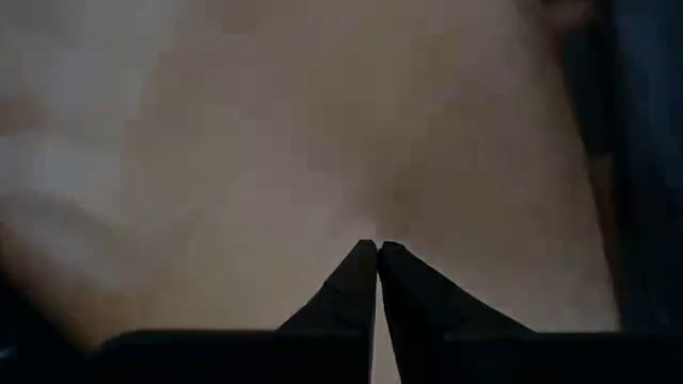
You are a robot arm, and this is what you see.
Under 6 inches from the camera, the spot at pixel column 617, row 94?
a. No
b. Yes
b
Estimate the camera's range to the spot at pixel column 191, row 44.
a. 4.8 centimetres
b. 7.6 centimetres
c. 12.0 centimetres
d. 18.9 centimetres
c
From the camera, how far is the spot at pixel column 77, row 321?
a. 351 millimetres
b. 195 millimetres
b
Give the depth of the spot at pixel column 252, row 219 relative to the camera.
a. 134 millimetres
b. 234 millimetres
a
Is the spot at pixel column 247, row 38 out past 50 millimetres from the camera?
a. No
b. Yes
b
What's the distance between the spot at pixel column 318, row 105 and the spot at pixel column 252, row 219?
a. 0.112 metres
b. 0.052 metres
b
